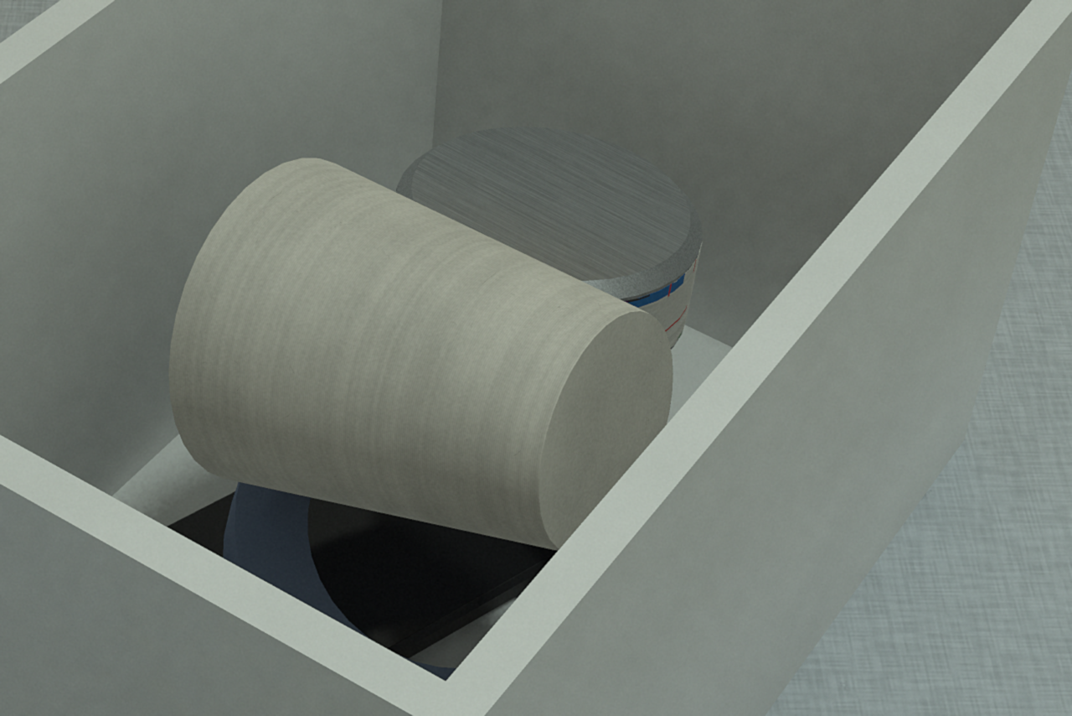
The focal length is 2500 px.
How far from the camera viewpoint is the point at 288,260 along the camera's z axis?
23.17 inches

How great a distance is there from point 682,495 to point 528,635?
2.17 inches

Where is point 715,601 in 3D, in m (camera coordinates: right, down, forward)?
(0.041, 0.056, 0.573)

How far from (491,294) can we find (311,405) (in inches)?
1.96

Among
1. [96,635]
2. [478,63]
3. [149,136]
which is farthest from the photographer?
[478,63]

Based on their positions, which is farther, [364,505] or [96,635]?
[364,505]

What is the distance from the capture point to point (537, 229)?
67.0 centimetres

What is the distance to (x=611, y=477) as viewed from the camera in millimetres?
592

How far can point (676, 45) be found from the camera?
0.720 metres

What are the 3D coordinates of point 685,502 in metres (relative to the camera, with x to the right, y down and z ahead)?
(0.031, 0.030, 0.513)

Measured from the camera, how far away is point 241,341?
0.588 metres

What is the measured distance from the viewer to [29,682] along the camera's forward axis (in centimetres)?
52.7

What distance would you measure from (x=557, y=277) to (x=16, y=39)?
0.139 meters

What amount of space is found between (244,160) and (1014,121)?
8.34 inches

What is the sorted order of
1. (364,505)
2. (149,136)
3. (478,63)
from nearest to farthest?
(364,505)
(149,136)
(478,63)

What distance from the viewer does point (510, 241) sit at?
0.663 meters

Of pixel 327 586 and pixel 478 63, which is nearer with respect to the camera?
pixel 327 586

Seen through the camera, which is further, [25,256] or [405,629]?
[405,629]

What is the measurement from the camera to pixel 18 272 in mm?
617

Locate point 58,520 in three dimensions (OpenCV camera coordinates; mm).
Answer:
(-92, 31, 483)

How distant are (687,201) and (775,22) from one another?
0.056m

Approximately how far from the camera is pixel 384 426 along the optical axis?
1.889ft

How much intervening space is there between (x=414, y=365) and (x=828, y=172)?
0.626 feet
